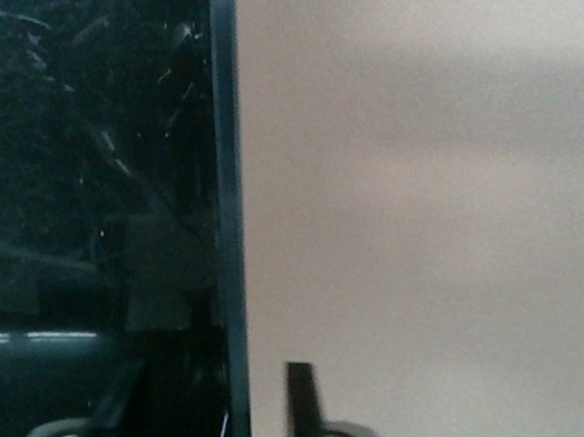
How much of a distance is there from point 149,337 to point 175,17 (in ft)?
0.394

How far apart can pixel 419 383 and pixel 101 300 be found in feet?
0.427

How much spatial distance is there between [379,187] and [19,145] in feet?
0.406

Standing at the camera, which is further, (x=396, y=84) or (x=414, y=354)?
(x=414, y=354)

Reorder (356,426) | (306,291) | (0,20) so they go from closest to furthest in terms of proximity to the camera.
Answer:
1. (0,20)
2. (306,291)
3. (356,426)

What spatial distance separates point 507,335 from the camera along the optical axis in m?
0.241

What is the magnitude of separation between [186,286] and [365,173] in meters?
0.077

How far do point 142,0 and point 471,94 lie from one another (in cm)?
11.0

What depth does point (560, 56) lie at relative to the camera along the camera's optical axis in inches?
7.67

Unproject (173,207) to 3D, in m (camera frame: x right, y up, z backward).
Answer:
(-0.041, 0.004, -0.207)

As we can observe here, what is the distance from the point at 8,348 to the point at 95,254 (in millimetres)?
55

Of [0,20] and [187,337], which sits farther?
[187,337]

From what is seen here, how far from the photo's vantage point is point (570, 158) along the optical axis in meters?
0.210

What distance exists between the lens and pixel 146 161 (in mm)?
200

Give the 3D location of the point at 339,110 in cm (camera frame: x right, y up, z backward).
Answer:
(1.5, 3.6, -19.7)

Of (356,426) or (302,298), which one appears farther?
(356,426)

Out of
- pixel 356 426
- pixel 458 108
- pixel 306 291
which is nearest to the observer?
pixel 458 108

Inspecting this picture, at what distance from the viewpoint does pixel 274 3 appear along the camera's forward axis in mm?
181

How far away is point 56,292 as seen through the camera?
21.9cm

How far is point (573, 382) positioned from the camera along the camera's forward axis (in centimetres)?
25.3

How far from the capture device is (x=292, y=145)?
0.661ft

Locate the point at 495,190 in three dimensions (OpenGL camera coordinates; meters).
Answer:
(0.071, 0.010, -0.214)

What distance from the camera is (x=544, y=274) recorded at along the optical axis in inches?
9.04
